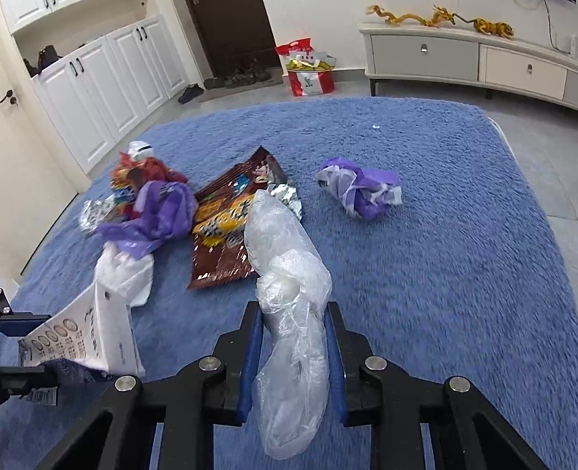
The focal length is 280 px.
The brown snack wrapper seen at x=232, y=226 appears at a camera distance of 18.4 cm.
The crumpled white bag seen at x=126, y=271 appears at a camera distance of 18.9 cm.
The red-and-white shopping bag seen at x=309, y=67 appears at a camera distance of 144.0 cm.
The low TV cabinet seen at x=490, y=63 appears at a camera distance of 96.5 cm.
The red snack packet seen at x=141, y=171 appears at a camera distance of 20.3 cm.
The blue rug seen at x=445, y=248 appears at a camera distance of 16.0 cm.
